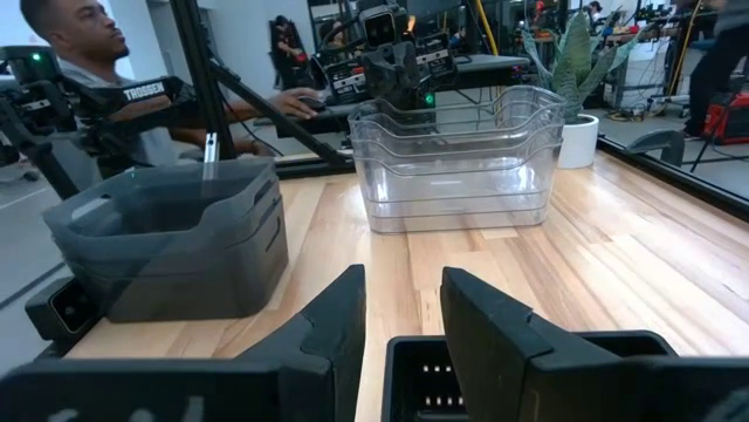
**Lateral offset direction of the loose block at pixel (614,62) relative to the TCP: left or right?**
I'd need a view that shows the loose block, and this one doesn't.

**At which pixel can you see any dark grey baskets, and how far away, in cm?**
(177,239), 33.1 cm

